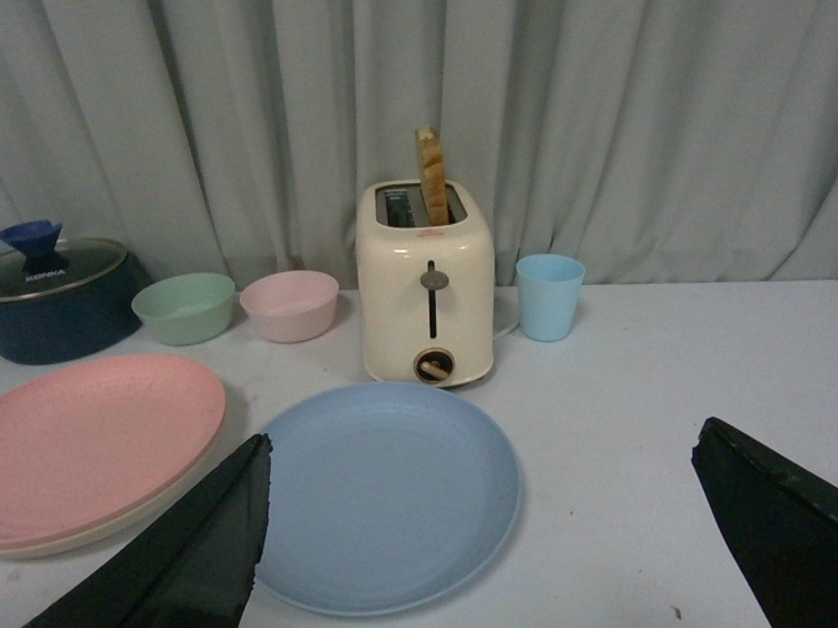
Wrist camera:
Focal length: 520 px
Based on the photo, the length of the toaster is estimated at 18 centimeters.
Width-wise, the toaster comes in at 13 centimeters.
The nearer to the camera, of the desk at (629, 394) and the blue plate, is the blue plate.
